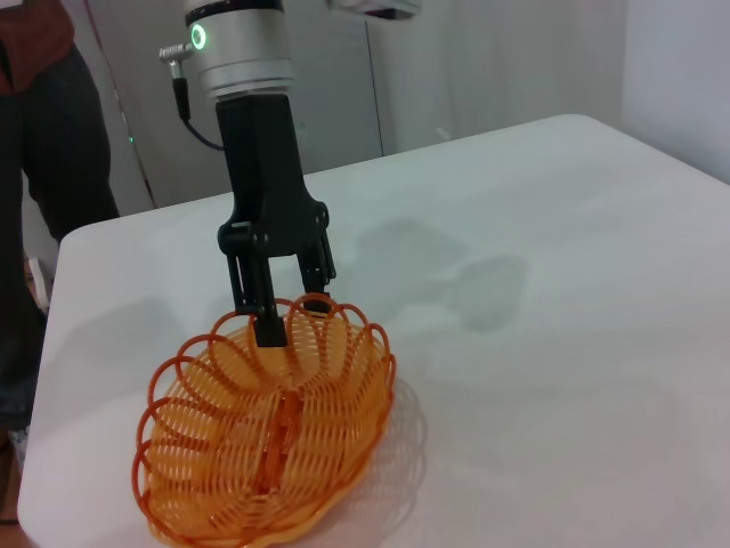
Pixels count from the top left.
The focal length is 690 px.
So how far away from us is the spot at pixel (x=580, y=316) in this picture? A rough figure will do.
It's roughly 51 centimeters from the lens.
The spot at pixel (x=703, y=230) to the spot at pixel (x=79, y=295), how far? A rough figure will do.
About 54 centimeters apart.
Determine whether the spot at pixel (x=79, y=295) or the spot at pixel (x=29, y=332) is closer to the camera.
It looks like the spot at pixel (x=79, y=295) is nearer.
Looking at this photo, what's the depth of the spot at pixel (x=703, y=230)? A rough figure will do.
Maybe 59 centimeters.
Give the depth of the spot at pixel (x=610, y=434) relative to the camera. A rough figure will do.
I'd estimate 41 centimeters.
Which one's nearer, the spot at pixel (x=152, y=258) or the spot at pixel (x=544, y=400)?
Going with the spot at pixel (x=544, y=400).
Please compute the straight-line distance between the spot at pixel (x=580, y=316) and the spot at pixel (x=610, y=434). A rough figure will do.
About 12 centimeters, straight-line.
